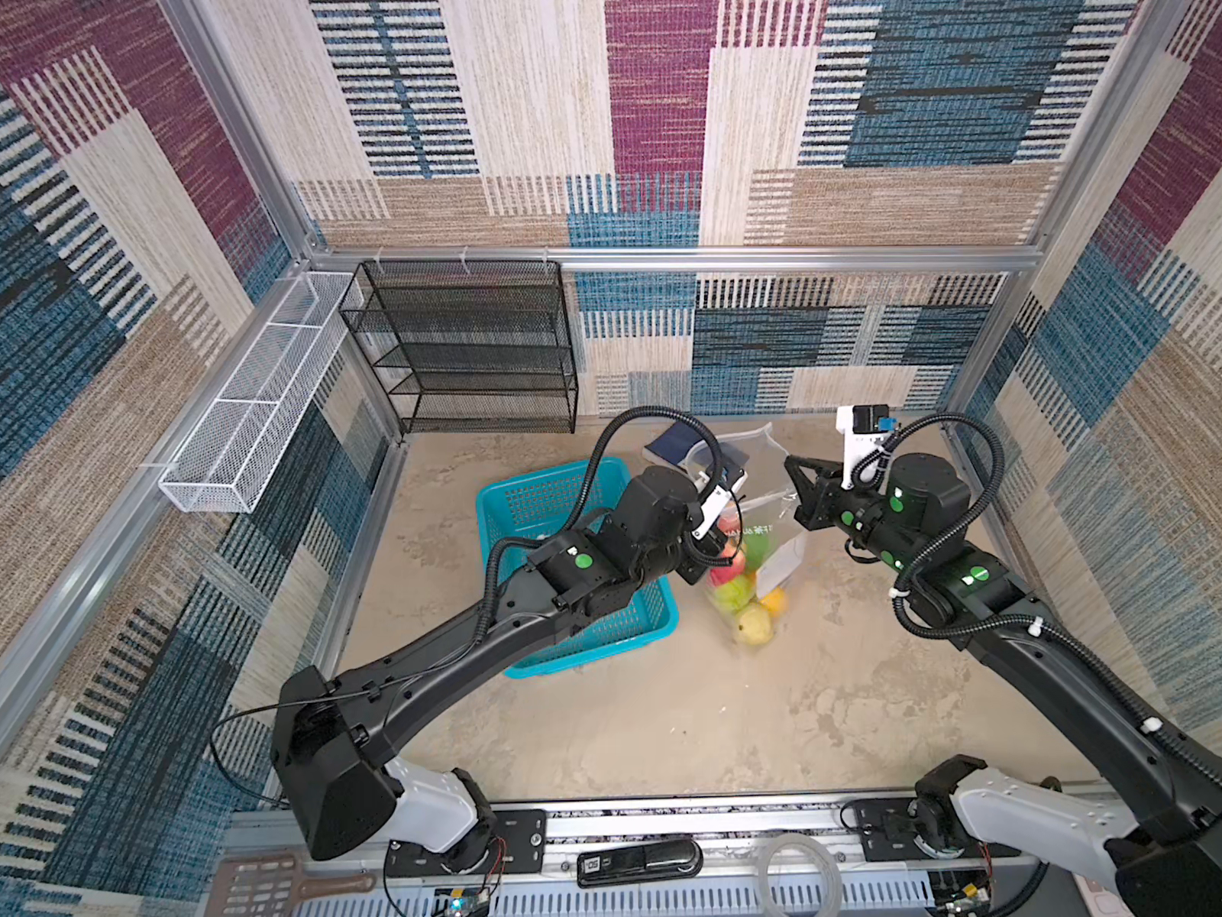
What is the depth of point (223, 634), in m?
0.77
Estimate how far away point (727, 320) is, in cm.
108.9
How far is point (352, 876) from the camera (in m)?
0.72
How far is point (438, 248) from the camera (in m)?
0.95
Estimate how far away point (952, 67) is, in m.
0.77
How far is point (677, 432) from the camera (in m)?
1.22
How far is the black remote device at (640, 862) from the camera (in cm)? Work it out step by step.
Physical span ≈ 15.5 cm
Endpoints: (576, 870), (703, 855)
Apparent span = sqrt((703 - 576)^2 + (870 - 855)^2) = 128 px
Focal length ≈ 580 px
Depth = focal length * physical span / apparent span = 580 * 15.5 / 128 = 70.2 cm
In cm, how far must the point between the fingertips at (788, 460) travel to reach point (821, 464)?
7.2
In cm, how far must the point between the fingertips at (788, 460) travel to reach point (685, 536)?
18.6
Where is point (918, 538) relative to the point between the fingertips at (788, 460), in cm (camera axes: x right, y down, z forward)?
8.1, 7.9, -17.8
